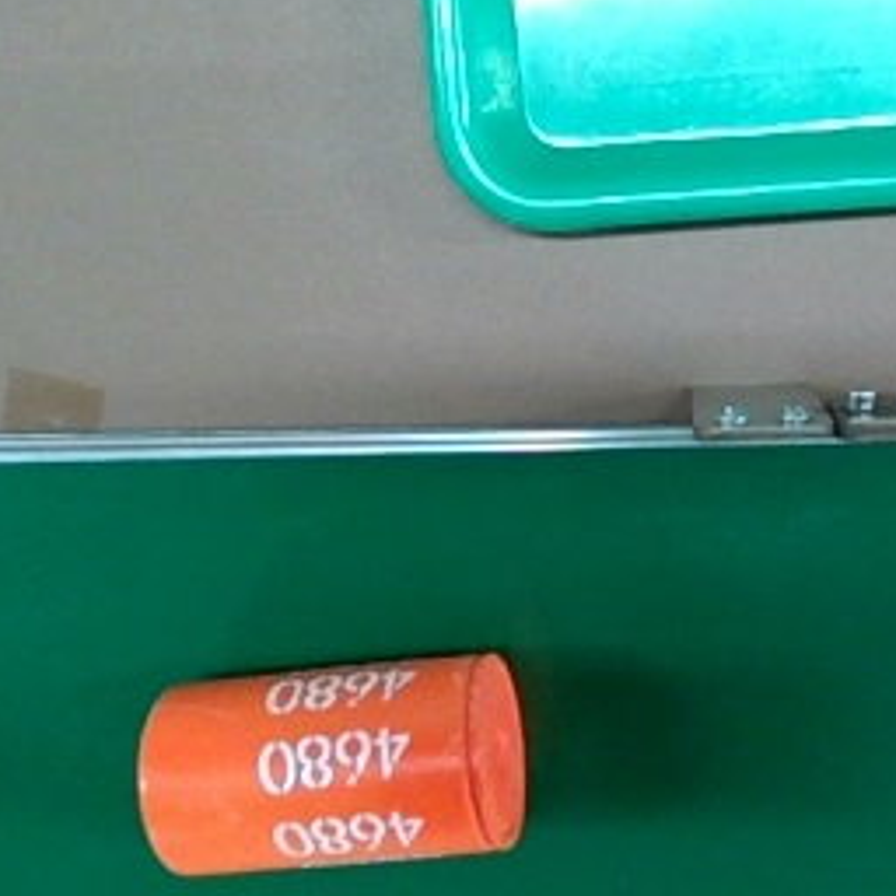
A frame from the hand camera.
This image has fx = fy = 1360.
Question: What's the grasp width for the orange cylinder? Use a full sentence.
Answer: From the image, the width of the orange cylinder is estimated at 4.4 cm.

Question: how long the orange cylinder in real life
Use a full sentence.
Answer: The length of the orange cylinder is about 8.9 cm.

Question: What's the camera depth reading for the orange cylinder? Use a full sentence.
Answer: The range from the camera to the orange cylinder is 30.1 cm.

